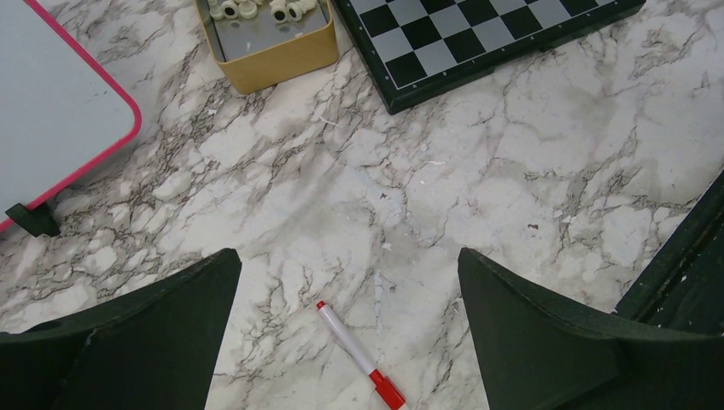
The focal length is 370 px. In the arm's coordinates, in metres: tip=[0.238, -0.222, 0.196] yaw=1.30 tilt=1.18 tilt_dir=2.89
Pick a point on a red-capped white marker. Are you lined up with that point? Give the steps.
Red-capped white marker: pixel (388, 392)
Spot straight below the gripper: (366, 293)
Gap right in the image ≈ 0.016 m
Gap up in the image ≈ -0.077 m
Image right, in the arm's axes = (cos(yaw), sin(yaw)) = (cos(1.30), sin(1.30)) = (0.267, 0.964)
Image up, in the arm's axes = (-sin(yaw), cos(yaw)) = (-0.964, 0.267)
Move = gap right × image right + gap up × image up = 0.016 × (0.267, 0.964) + (-0.077) × (-0.964, 0.267) = (0.079, -0.005) m
New position = tip + move = (0.238, -0.222) + (0.079, -0.005) = (0.317, -0.227) m
Length of the move = √(0.079² + (-0.005)²) = 0.079 m
Lined up (within 0.02 m)? 0.079 ≥ 0.02, so no
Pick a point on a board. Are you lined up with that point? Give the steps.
Board: pixel (433, 43)
Spot straight below the gripper: (366, 293)
Gap right in the image ≈ 0.069 m
Gap up in the image ≈ 0.238 m
Image right, in the arm's axes = (cos(yaw), sin(yaw)) = (cos(1.30), sin(1.30)) = (0.267, 0.964)
Image up, in the arm's axes = (-sin(yaw), cos(yaw)) = (-0.964, 0.267)
Move = gap right × image right + gap up × image up = 0.069 × (0.267, 0.964) + 0.238 × (-0.964, 0.267) = (-0.211, 0.130) m
New position = tip + move = (0.238, -0.222) + (-0.211, 0.130) = (0.027, -0.092) m
Length of the move = √((-0.211)² + 0.130²) = 0.248 m
Lined up (within 0.02 m)? 0.248 ≥ 0.02, so no
